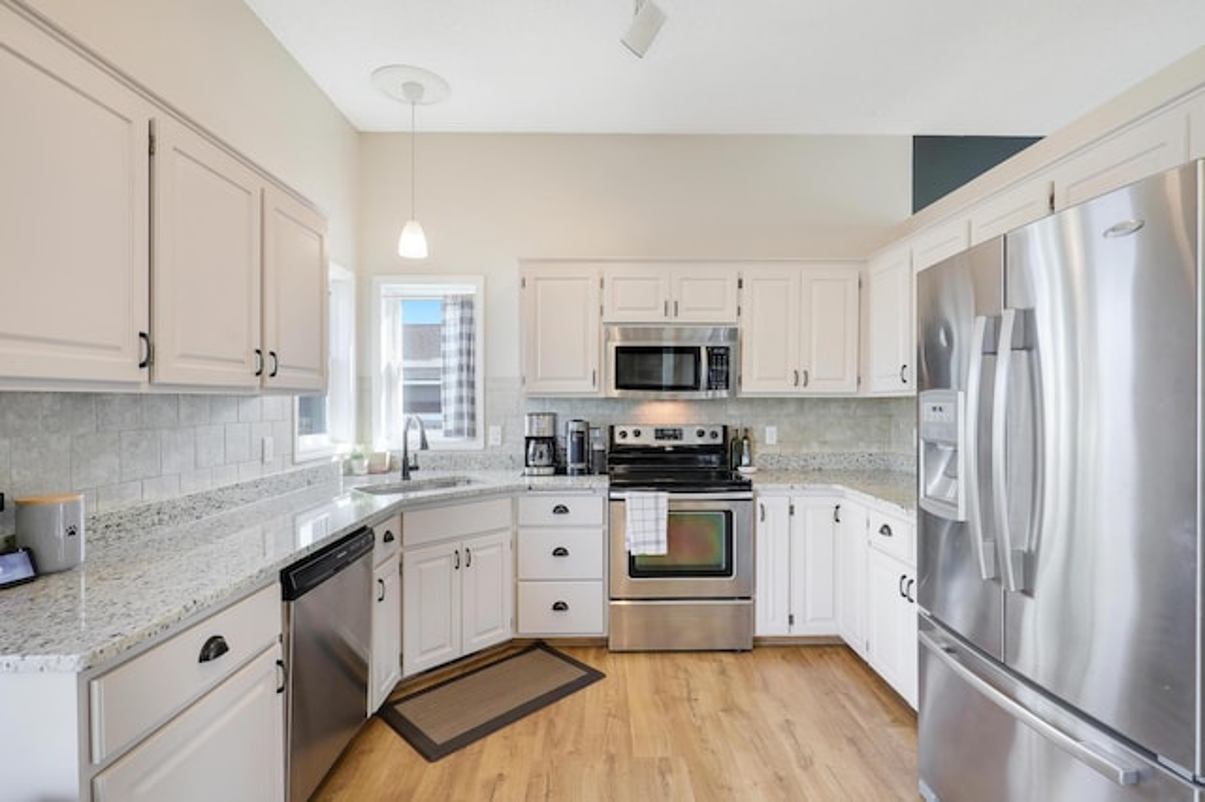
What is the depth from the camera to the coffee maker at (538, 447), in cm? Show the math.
Edge pixels: (541, 411), (540, 475)
Real size across the view ≈ 39.4 cm
Apparent size = √((541 − 540)² + (475 − 411)²) = 64 px
Focal length ≈ 540 px
Distance = focal length × real size / apparent size = 540 × 39.4 / 64 = 332.4 cm
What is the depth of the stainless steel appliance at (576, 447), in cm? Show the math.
Edge pixels: (578, 419), (578, 475)
Real size across the view ≈ 34.3 cm
Apparent size = 475 − 419 = 56 px
Distance = focal length × real size / apparent size = 540 × 34.3 / 56 = 330.8 cm
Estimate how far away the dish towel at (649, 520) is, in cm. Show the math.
Edge pixels: (646, 492), (646, 556)
Real size across the view ≈ 34.1 cm
Apparent size = 556 − 492 = 64 px
Distance = focal length × real size / apparent size = 540 × 34.1 / 64 = 287.7 cm
